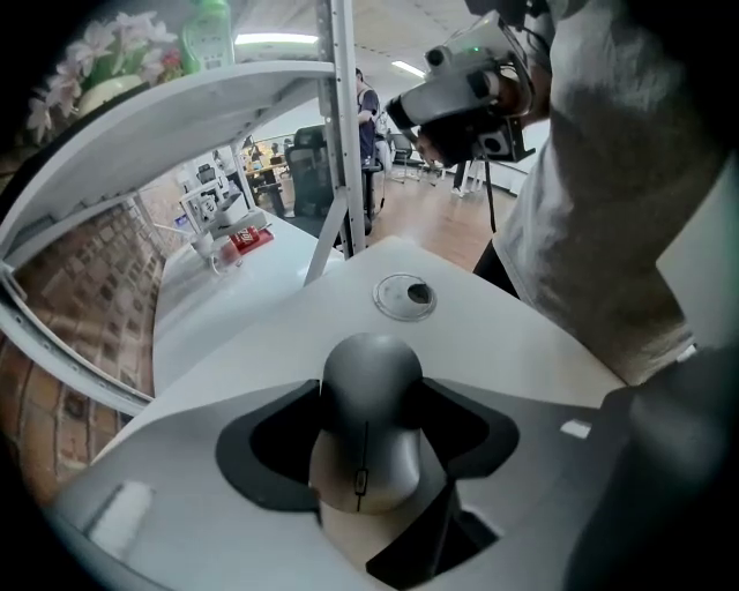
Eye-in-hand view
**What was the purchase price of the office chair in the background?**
The photo does not show what the chair cost, so I cannot tell.

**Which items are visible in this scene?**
A computer mouse, desks, a shelf, flowers, a green bottle, an office chair and people.

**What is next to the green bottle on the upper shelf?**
Pink and white flowers.

**Compute the depth of the white desk at (507, 348) in camera coordinates. No need to be exact. Spell it out.**
Fourteen centimetres

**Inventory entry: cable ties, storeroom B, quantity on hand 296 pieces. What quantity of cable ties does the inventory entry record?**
296 pieces.

**Which is closer: the grey mouse at (371, 368), the spot at pixel (345, 152)?**
The grey mouse at (371, 368)

